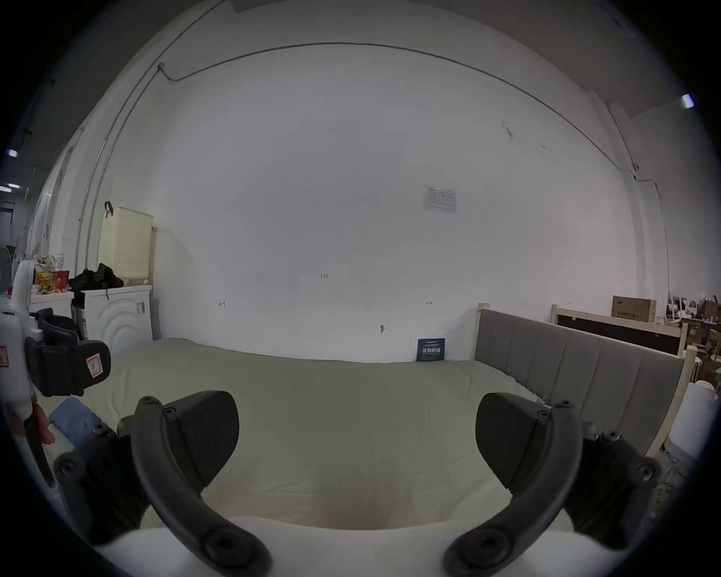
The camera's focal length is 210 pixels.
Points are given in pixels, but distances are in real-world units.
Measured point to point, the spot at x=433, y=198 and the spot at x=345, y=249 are 624mm apart.
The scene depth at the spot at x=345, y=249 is 1166mm.
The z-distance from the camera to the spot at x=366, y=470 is 384mm.
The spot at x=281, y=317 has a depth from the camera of 1156mm.
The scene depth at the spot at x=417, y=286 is 1194mm.
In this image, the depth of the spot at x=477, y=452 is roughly 398mm.
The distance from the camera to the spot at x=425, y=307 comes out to 1200mm.
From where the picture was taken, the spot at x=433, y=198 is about 1183mm away.
